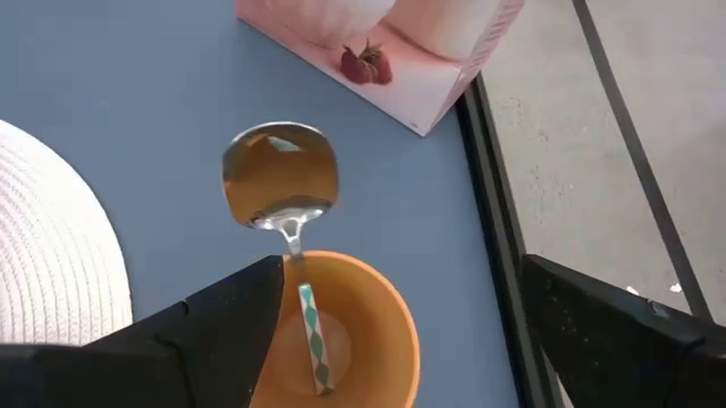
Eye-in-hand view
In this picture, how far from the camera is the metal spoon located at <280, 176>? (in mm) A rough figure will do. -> roughly 110 mm
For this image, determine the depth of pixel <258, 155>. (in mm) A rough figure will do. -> roughly 103 mm
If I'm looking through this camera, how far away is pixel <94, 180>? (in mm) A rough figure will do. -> roughly 241 mm
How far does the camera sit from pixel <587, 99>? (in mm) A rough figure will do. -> roughly 1475 mm
